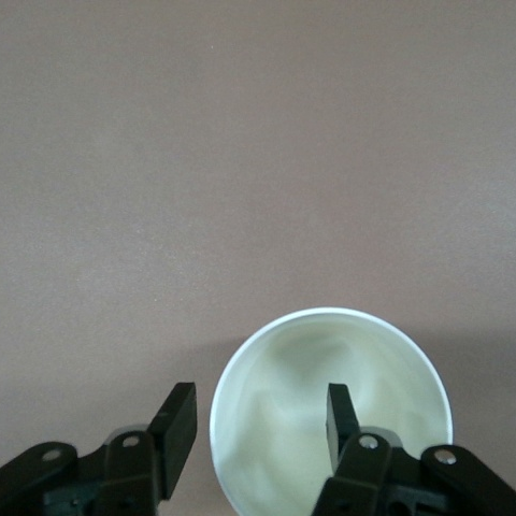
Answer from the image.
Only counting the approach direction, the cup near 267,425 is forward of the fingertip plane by 29 mm.
